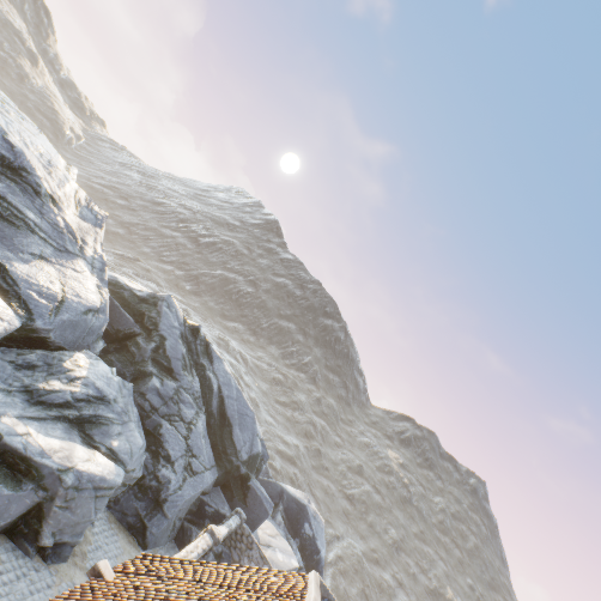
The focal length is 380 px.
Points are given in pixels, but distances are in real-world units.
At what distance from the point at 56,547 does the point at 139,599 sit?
6856 millimetres

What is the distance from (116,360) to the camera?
20.1 meters

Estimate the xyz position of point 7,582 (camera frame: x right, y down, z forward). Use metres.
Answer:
(-7.35, 7.02, 9.74)

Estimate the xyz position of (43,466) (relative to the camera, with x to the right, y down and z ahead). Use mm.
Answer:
(-7276, 4653, 10825)

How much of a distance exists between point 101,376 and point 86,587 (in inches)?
384

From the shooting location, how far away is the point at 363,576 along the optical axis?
48848 mm

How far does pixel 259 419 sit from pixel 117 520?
4000 centimetres

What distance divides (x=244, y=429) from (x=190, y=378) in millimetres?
5307

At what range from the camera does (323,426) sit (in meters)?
79.6

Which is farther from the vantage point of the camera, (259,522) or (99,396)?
(259,522)

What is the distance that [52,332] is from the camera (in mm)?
13331

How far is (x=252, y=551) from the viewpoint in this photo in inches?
788

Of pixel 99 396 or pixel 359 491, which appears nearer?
pixel 99 396

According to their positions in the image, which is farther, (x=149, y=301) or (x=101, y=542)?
(x=149, y=301)

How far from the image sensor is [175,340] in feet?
73.0

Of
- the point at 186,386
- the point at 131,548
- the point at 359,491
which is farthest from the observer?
the point at 359,491

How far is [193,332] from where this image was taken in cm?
2461

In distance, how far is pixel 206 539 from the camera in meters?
14.3

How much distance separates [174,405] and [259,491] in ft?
25.5

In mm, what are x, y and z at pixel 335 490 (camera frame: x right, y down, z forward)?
(5418, 30171, 63556)

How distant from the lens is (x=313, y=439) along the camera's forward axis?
2729 inches

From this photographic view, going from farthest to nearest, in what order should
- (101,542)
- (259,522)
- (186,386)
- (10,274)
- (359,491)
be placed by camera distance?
(359,491), (259,522), (186,386), (101,542), (10,274)

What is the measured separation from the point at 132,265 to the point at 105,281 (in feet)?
190
